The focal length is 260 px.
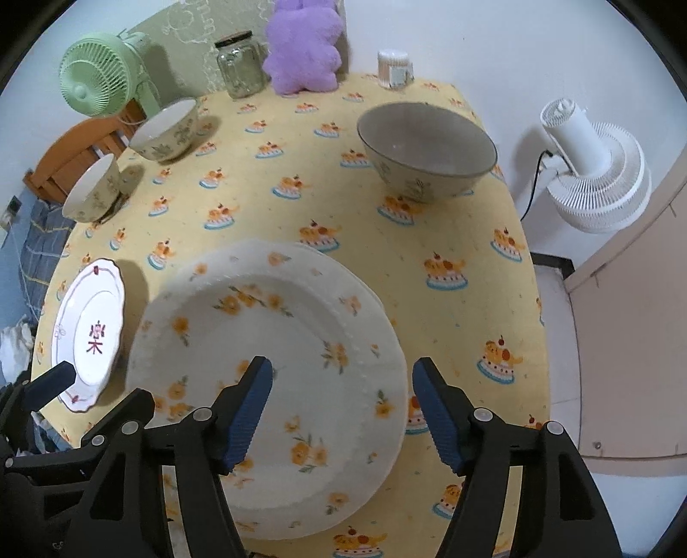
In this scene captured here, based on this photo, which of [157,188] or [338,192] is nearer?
[338,192]

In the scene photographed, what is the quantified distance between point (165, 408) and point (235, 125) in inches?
15.92

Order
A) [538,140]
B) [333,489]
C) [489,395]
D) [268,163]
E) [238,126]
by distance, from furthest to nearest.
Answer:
1. [538,140]
2. [238,126]
3. [268,163]
4. [489,395]
5. [333,489]

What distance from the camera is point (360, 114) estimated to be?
321mm

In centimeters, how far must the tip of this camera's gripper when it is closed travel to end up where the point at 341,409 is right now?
4.2

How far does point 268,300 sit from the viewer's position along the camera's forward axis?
0.187 meters

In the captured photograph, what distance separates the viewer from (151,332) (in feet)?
0.542

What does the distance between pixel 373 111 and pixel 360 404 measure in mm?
251

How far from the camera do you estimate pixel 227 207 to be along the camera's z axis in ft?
0.861

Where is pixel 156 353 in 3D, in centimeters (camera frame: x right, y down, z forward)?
(-14.1, 4.5, 16.3)

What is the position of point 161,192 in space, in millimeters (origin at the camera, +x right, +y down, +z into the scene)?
(-257, -145, 291)

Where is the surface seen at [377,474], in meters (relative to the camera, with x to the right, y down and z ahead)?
(0.020, 0.101, 0.123)

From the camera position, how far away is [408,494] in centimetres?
14.7

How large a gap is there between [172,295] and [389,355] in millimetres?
165

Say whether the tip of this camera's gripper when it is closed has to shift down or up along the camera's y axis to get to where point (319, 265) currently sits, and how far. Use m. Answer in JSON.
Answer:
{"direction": "up", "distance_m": 0.055}

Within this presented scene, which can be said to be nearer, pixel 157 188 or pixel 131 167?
pixel 157 188

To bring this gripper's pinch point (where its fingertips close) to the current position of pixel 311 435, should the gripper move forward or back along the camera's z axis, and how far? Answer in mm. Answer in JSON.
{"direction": "forward", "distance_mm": 25}

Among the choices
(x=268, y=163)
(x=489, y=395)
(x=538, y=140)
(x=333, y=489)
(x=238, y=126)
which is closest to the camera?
(x=333, y=489)

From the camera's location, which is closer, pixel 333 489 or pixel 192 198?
pixel 333 489

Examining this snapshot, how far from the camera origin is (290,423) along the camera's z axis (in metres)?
0.161

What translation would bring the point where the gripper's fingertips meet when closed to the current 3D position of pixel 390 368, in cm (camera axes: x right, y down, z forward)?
(2.7, 0.6, 1.7)

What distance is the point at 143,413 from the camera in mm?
96

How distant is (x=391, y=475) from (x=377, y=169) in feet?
0.802

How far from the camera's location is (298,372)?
17.4cm

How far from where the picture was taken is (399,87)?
361 mm

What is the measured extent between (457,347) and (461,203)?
0.152 metres

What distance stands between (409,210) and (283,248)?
0.133 meters
